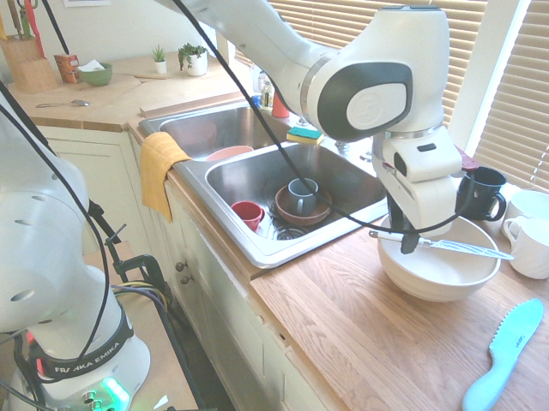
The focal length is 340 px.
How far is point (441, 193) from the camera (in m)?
0.393
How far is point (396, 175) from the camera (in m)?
0.475
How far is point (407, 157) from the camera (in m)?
0.395
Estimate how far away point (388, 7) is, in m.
0.353
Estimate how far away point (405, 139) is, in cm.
40.9
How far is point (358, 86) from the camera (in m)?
0.335
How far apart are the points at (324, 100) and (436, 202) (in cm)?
18.1
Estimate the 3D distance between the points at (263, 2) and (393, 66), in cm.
16.4
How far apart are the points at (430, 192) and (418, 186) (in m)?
0.015
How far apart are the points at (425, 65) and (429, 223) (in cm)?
18.2
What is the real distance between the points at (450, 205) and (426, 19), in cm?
20.6
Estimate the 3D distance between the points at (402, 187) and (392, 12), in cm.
21.4
